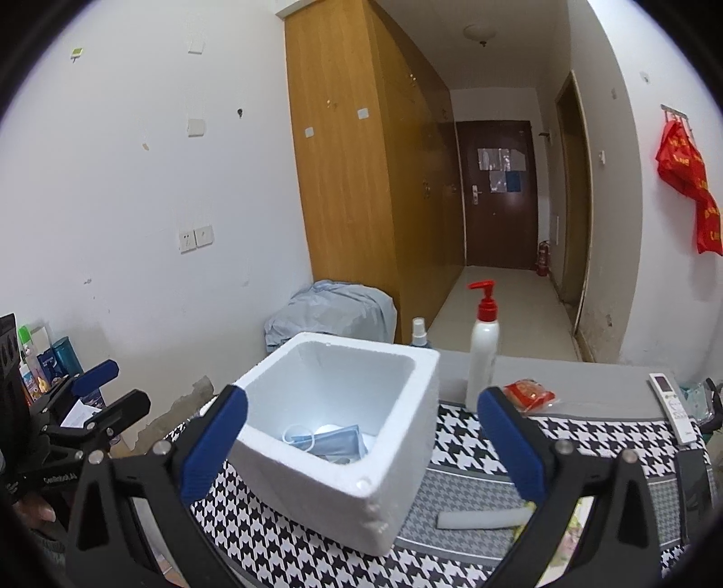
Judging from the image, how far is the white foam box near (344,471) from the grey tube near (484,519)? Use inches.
7.7 inches

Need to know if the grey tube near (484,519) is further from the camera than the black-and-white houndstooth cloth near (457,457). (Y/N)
N

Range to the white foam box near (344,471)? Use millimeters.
156 millimeters

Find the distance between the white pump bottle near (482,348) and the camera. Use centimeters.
34.4 centimeters

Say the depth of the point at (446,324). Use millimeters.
2237 millimeters

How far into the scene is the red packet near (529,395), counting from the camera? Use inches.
14.2 inches

